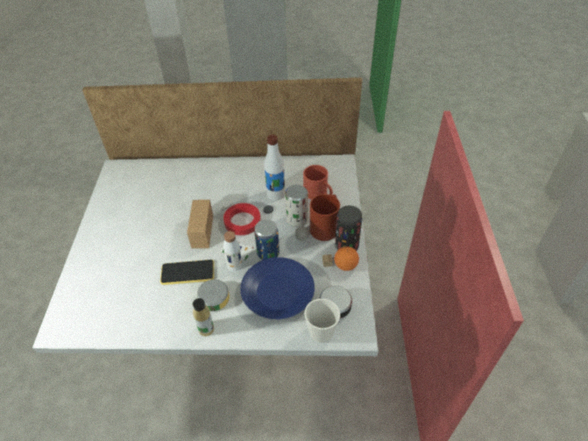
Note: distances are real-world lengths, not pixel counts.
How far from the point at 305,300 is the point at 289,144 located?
0.654m

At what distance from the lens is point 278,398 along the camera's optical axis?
6.854 ft

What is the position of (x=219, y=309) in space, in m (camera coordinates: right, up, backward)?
(-0.199, -0.236, -1.305)

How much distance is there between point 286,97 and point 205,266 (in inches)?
24.17

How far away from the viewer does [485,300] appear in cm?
126.8

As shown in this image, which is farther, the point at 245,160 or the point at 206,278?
the point at 245,160

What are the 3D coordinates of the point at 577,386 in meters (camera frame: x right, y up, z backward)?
(1.172, -0.685, -2.120)

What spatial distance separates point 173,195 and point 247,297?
49.3 centimetres

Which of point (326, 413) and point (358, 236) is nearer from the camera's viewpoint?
point (358, 236)

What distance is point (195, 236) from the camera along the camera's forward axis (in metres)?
1.412

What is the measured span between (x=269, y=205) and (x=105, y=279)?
539 millimetres

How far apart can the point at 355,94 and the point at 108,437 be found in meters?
1.658

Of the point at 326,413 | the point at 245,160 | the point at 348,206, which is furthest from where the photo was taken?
the point at 326,413

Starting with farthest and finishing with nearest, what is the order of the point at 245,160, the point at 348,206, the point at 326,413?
the point at 326,413, the point at 245,160, the point at 348,206

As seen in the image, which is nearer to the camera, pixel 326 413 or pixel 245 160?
pixel 245 160

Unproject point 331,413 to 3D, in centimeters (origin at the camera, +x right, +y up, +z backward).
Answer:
(15.4, -79.5, -204.7)

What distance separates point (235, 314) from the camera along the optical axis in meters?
1.304

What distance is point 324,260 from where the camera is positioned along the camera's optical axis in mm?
1387

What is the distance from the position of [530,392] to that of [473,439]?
1.101 feet

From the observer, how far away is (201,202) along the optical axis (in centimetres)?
147.9

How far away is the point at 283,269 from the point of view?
54.65 inches

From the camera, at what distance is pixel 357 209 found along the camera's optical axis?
1356 mm

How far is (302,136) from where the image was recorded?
5.662 ft
